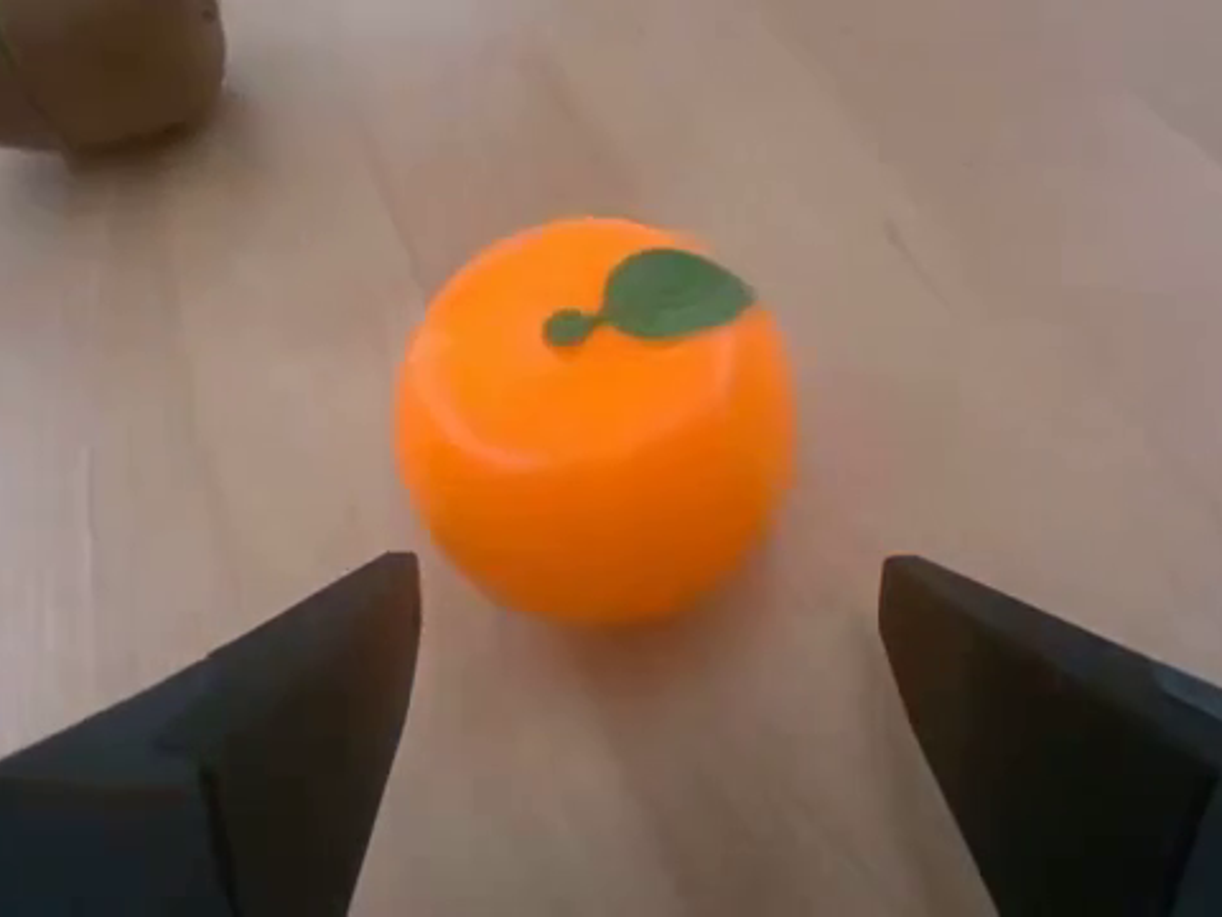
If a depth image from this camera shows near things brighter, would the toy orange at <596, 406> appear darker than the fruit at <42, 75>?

no

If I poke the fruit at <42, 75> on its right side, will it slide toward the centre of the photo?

no

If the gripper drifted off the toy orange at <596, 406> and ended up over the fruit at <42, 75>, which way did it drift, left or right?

left

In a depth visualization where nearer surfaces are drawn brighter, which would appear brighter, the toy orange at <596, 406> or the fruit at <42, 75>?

the toy orange

